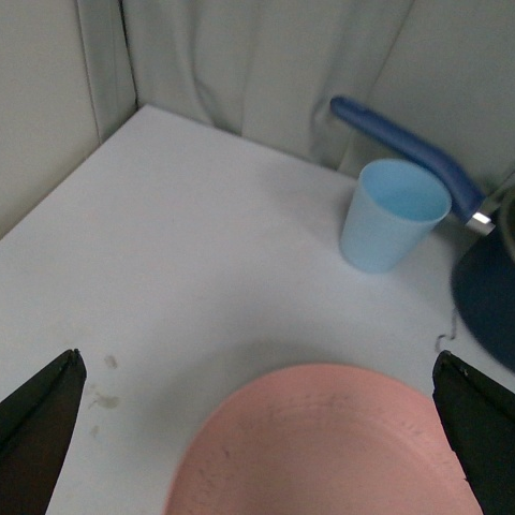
Would you be wrong to say the blue cup is in neither the centre nor the left of the picture?
no

If the blue cup were knocked straight sideways toward the closer of the photo's left and right edges, which edge would it head for, right or left?
right

